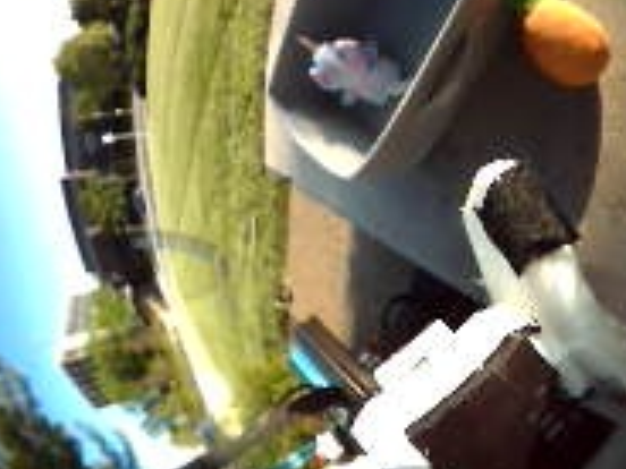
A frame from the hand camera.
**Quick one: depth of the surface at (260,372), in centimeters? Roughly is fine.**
208 centimeters.

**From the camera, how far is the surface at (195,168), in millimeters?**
3535 millimeters.

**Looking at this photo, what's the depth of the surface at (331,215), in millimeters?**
1449 millimeters.

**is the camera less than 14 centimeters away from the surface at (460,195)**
No.

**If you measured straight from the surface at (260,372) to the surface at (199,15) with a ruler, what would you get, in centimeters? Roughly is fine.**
384 centimeters.

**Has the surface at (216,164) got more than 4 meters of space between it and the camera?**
No.

